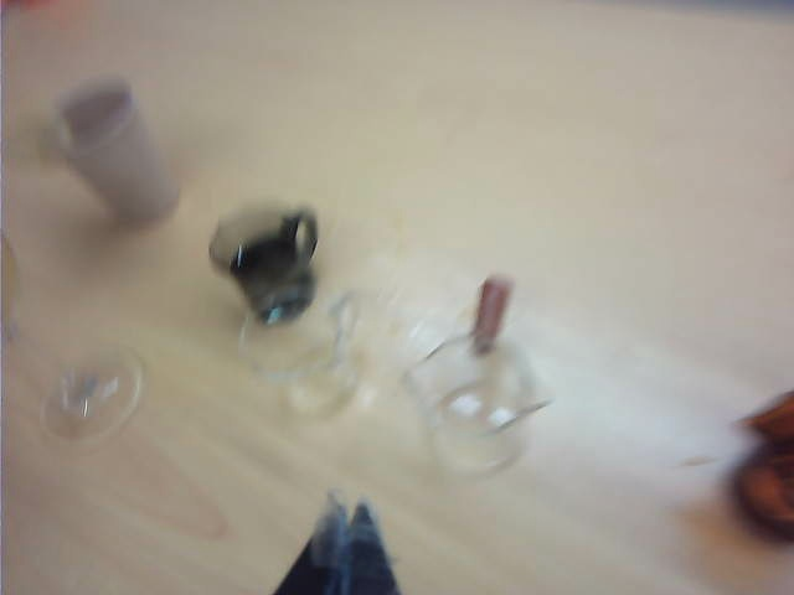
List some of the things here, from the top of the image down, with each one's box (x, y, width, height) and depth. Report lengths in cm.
- white cup: [56, 78, 123, 144]; 40.8 cm
- dark glass mug: [210, 207, 108, 118]; 37.4 cm
- wine glass: [1, 234, 143, 212]; 38.9 cm
- clear glass mug: [238, 294, 121, 121]; 38.0 cm
- clear glass mug: [403, 335, 144, 139]; 34.2 cm

